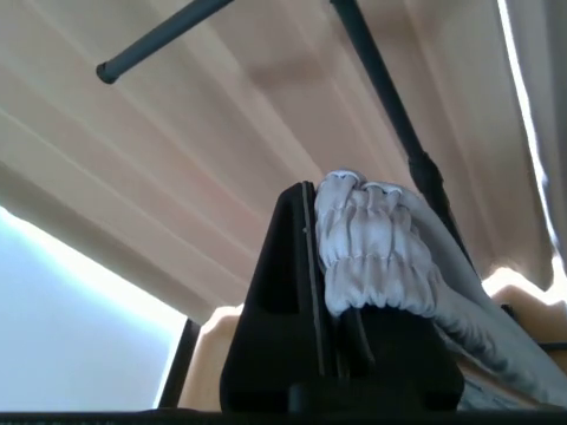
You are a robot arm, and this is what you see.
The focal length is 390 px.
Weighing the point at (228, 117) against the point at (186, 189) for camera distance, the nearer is the point at (228, 117).
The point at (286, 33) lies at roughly 63.8 centimeters from the camera.
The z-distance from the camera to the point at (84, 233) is 118.8 centimeters.
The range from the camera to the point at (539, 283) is 106.7 centimeters.
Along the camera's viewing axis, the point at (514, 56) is 56.4 centimeters out.
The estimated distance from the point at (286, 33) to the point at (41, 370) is 124.1 centimeters.
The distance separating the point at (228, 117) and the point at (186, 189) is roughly 27.7 centimeters.
